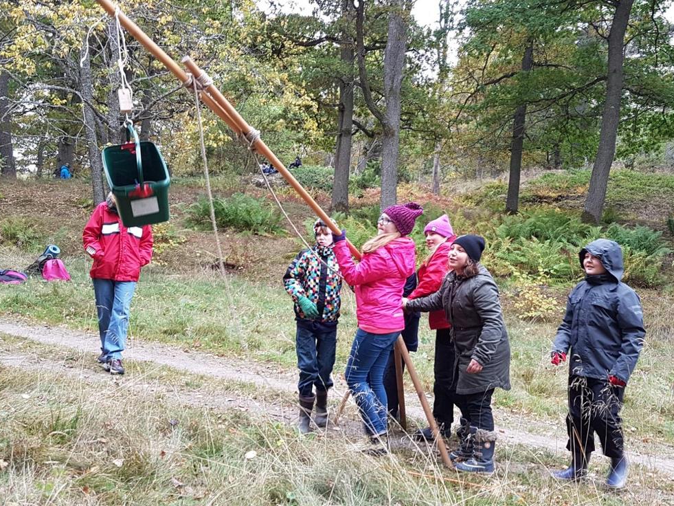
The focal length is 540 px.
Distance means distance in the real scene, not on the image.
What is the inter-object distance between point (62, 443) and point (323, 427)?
2135mm

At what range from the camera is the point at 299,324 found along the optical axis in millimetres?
4679

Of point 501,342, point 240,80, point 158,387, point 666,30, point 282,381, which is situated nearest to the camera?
point 501,342

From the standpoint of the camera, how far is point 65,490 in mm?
2898

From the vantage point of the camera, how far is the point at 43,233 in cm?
1503

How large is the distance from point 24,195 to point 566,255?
56.9 feet

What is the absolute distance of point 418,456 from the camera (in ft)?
14.3

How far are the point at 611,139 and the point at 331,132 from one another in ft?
26.5

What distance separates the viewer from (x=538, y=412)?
241 inches

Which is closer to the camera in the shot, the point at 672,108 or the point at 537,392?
the point at 537,392

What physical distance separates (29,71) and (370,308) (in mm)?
10366

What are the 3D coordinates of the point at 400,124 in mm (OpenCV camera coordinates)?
(2062, -4137, 17491)

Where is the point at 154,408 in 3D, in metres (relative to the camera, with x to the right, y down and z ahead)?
(-1.47, 1.26, 4.37)

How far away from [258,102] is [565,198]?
1212cm

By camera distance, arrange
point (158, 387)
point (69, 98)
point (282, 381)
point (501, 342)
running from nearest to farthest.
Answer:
point (501, 342), point (158, 387), point (282, 381), point (69, 98)

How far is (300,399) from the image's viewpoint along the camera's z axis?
15.7ft

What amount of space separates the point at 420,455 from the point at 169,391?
2614mm

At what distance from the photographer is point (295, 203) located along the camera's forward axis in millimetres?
20214

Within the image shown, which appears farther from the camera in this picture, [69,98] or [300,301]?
[69,98]

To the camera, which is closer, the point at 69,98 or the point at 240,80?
the point at 240,80

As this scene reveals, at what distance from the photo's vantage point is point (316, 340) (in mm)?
4777

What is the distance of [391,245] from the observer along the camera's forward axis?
4259mm

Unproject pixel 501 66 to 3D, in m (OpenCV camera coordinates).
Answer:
(5.48, -6.23, 18.10)
